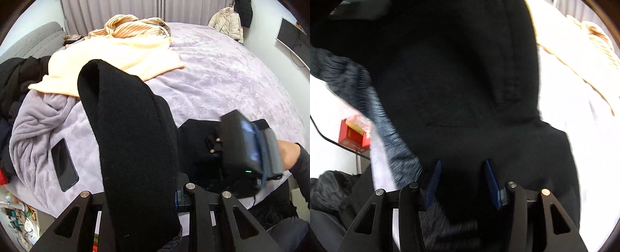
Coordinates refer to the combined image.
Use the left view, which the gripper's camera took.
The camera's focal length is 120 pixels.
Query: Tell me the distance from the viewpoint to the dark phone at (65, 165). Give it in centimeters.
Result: roughly 25.6 cm
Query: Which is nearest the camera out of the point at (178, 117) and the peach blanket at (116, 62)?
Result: the point at (178, 117)
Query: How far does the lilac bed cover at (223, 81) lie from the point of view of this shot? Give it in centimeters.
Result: roughly 40.4 cm
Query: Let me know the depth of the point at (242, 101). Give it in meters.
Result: roughly 0.352 m
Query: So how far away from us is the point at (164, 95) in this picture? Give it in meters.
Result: roughly 0.363 m
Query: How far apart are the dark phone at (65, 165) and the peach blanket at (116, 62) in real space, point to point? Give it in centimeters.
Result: roughly 41.2 cm
